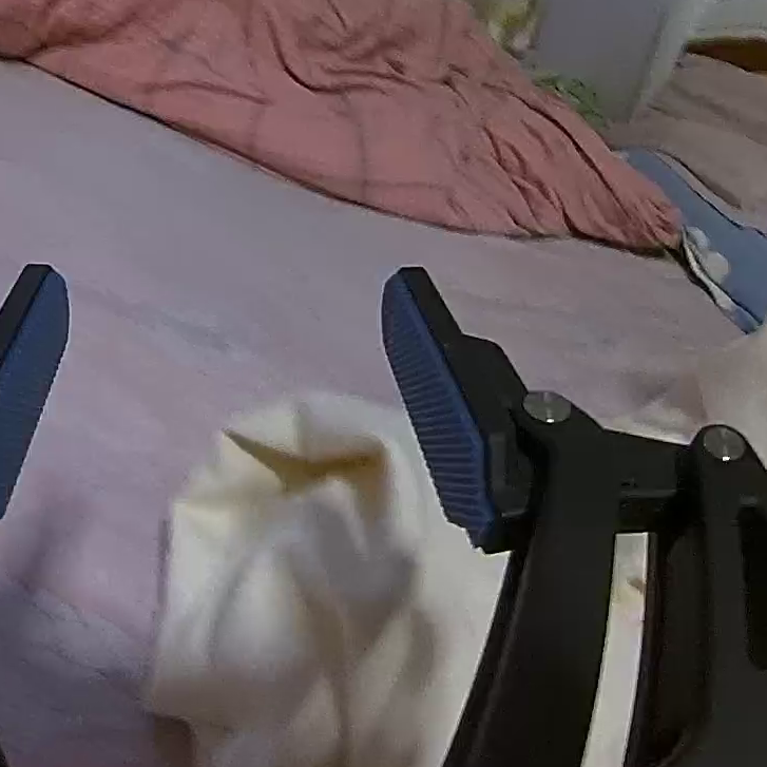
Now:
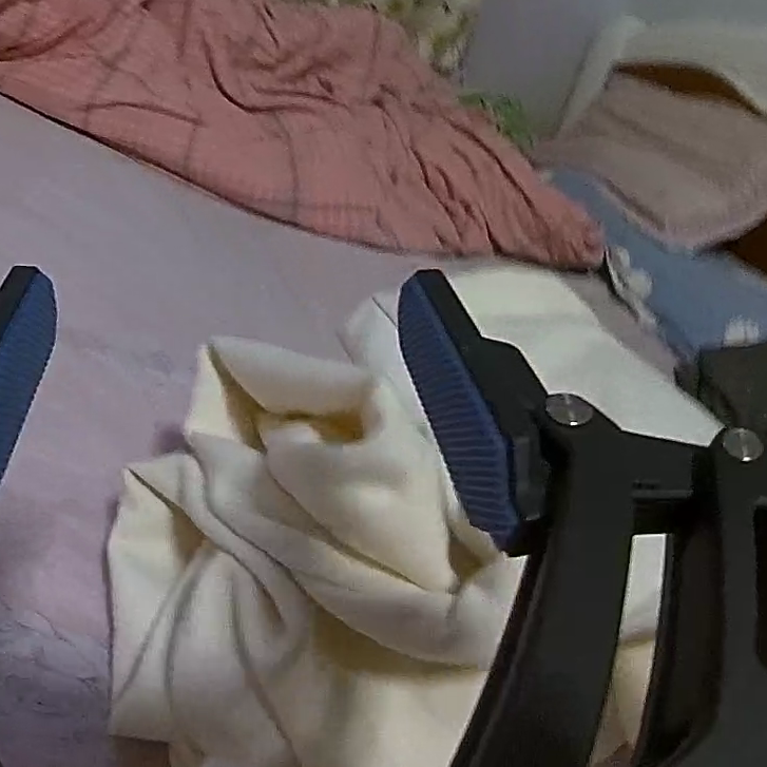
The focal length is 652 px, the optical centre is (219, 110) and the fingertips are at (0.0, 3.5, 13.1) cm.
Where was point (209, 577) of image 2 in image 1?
[264, 548]
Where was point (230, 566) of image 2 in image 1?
[283, 542]
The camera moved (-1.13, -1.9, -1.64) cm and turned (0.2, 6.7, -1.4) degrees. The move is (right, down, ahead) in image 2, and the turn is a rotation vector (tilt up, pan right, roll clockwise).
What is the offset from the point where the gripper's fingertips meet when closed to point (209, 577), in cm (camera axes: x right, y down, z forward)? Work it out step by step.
Match in image 1: (264, 548)
Lens distortion: too large to triangulate
Depth by eye ≈ 17.5 cm
Right of the camera ≈ -0.3 cm
Down from the camera ≈ 15.4 cm
Offset = (right, down, depth) − fingertips = (-0.3, 15.4, 17.5) − (0.0, 3.5, 13.1) = (-0.3, 11.9, 4.4) cm
Between the fingers? no
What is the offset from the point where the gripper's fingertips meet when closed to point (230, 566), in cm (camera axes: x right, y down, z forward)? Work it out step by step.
Match in image 1: (283, 542)
Lens distortion: too large to triangulate
Depth by eye ≈ 17.7 cm
Right of the camera ≈ 0.4 cm
Down from the camera ≈ 15.1 cm
Offset = (right, down, depth) − fingertips = (0.4, 15.1, 17.7) − (0.0, 3.5, 13.1) = (0.4, 11.6, 4.6) cm
Between the fingers? no
